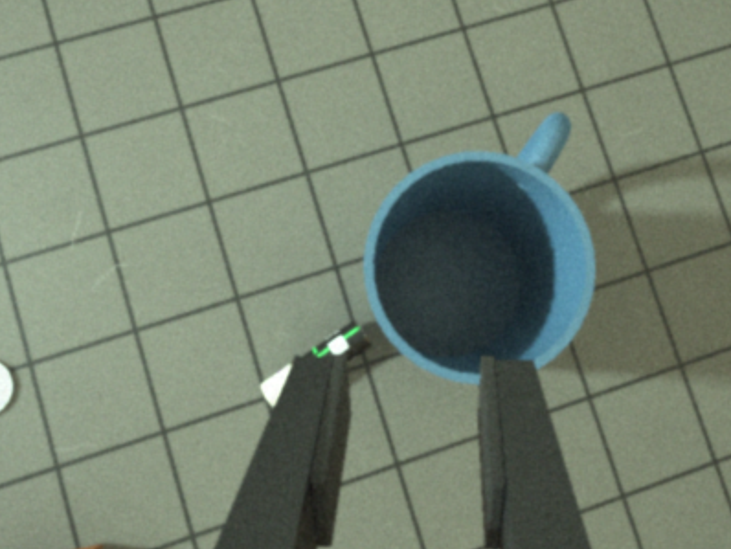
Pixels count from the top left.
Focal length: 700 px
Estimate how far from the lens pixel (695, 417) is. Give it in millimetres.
324 millimetres, roughly.
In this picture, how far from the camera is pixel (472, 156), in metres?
Around 0.222 metres.
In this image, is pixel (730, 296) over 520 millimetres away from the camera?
No.
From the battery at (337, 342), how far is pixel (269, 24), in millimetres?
157 millimetres or so.
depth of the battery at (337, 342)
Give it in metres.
Roughly 0.316 metres from the viewpoint.
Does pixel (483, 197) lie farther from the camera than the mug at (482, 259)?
No.
